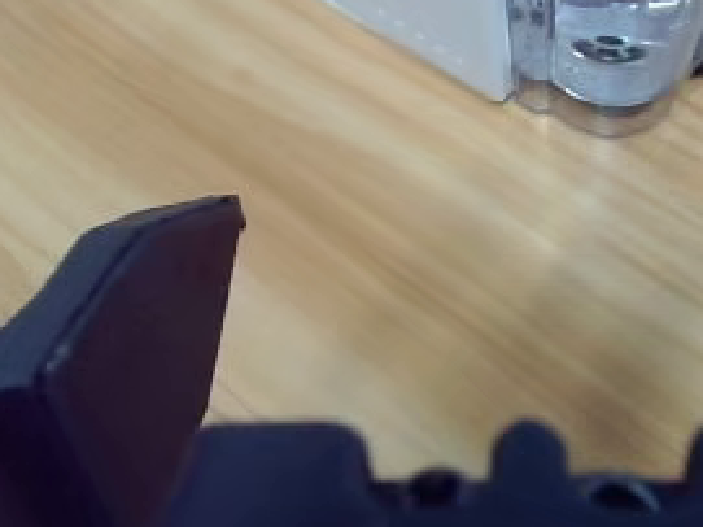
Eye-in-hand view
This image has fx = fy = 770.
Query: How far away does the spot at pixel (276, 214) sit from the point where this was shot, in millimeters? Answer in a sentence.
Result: The z-distance from the camera to the spot at pixel (276, 214) is 359 millimeters.
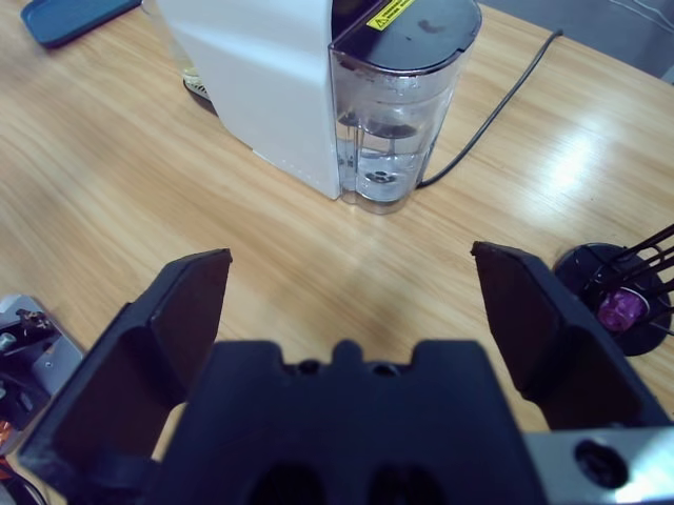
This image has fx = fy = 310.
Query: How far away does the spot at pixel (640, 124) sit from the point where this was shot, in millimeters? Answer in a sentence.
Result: The z-distance from the camera to the spot at pixel (640, 124) is 383 millimeters.
